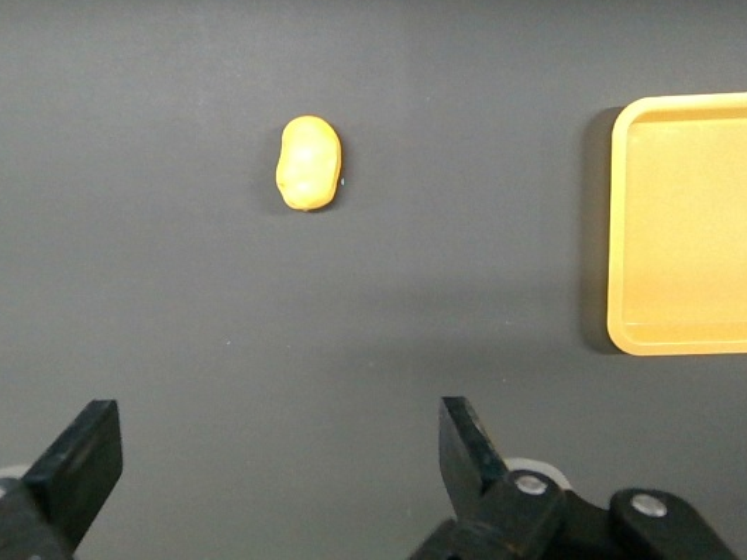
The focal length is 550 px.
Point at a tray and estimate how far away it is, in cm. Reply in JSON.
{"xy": [685, 196], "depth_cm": 56.1}
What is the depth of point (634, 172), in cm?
56.0
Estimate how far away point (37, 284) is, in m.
0.61
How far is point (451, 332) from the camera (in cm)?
59.4
